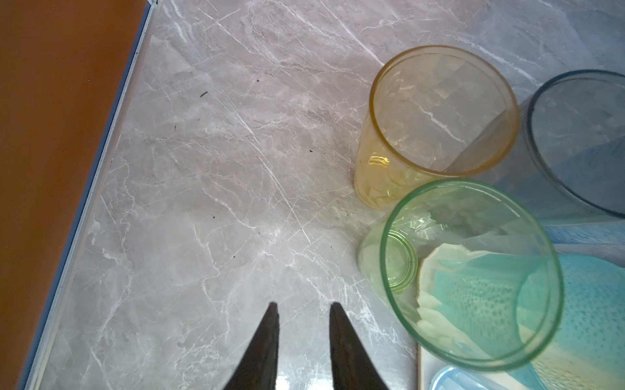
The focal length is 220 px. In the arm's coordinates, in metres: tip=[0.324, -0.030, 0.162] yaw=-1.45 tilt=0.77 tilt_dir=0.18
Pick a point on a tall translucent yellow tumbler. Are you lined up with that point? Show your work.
Tall translucent yellow tumbler: at (467, 106)
Going straight down, the gripper lands at: (310, 285)
Error right in the picture ~ 0.112 m
Error up in the picture ~ 0.116 m
Picture right, in the arm's axes = (cos(yaw), sin(yaw)) = (cos(-1.45), sin(-1.45)) = (0.121, -0.993)
Picture up, in the arm's axes = (-sin(yaw), cos(yaw)) = (0.993, 0.121)
Move = error right * picture right + error up * picture up = 0.112 * (0.121, -0.993) + 0.116 * (0.993, 0.121) = (0.129, -0.097) m
New position = tip + move = (0.324, -0.030) + (0.129, -0.097) = (0.453, -0.127) m
Length of the move = sqrt(0.129**2 + (-0.097)**2) = 0.161 m
Lined up (within 0.02 m)? 0.161 >= 0.02, so no
